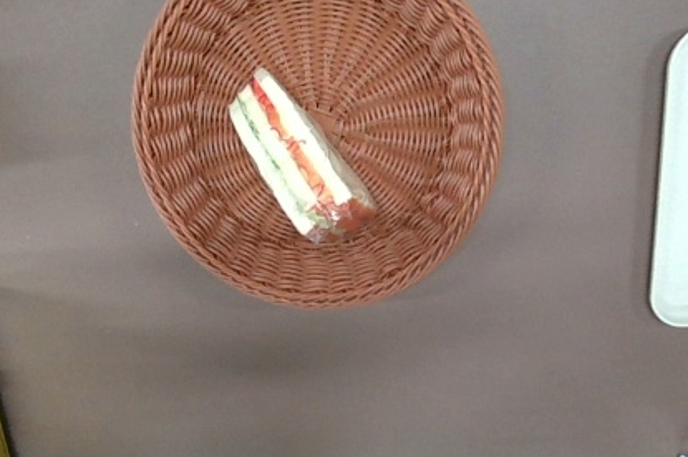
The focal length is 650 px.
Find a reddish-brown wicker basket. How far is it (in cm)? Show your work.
Pixel: (352, 20)
Opposite edges: (133, 115), (501, 115)
Size in the image = 501 - 133 = 368 px
Real size ≈ 28.8 cm
Depth = focal length · real size / size in the image = 650 · 28.8 / 368 = 50.9 cm
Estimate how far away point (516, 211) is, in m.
0.58
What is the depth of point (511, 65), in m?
0.54
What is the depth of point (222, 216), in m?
0.57
